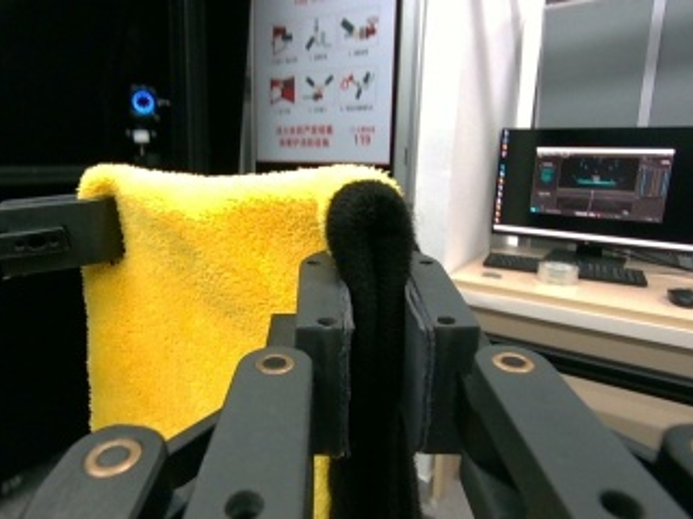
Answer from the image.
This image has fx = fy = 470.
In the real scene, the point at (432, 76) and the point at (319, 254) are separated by 1.26 metres, point to point.
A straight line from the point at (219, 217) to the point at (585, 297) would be 1.22 metres long.
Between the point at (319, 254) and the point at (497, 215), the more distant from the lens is the point at (497, 215).
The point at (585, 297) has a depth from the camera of 1.19 metres.
